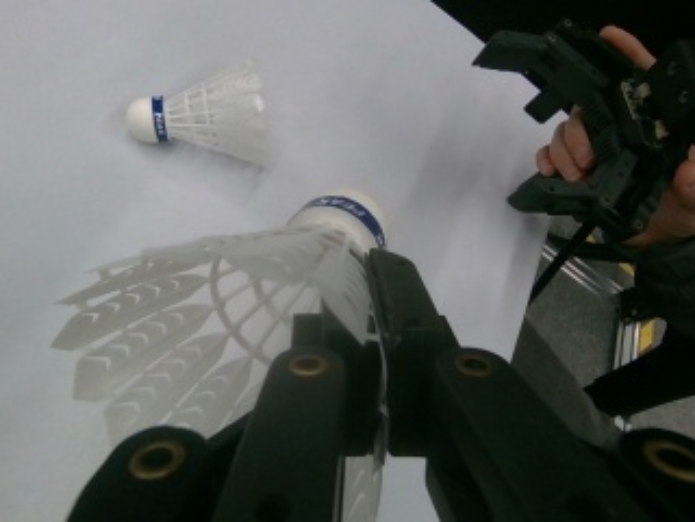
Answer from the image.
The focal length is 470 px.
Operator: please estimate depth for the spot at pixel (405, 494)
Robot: I'd estimate 26.3 centimetres.
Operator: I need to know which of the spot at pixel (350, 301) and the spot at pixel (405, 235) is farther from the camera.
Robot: The spot at pixel (405, 235), by depth.
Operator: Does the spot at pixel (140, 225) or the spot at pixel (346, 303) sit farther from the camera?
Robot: Farther: the spot at pixel (140, 225)
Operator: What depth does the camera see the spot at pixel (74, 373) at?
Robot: 21.1 centimetres.
